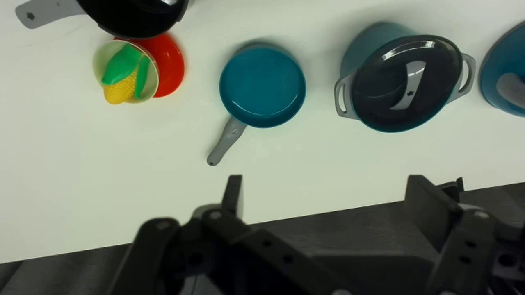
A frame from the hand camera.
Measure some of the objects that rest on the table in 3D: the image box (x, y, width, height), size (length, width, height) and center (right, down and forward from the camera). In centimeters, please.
1. blue pot: [335, 23, 141, 109], [14.5, 11.5, 11.0], [15.6, -8.7, 35.5] cm
2. blue toy frying pan: [207, 44, 99, 122], [19.1, 11.1, 2.3], [-3.2, -6.1, 42.8] cm

